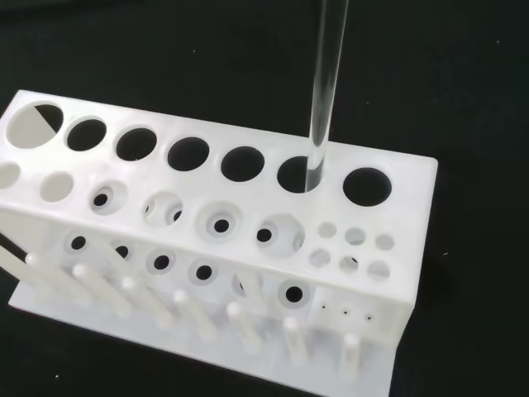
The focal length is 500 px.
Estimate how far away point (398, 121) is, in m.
0.35
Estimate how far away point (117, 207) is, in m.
0.25
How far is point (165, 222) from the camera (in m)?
0.24
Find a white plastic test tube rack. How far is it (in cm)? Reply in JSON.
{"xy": [171, 233], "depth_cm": 22.7}
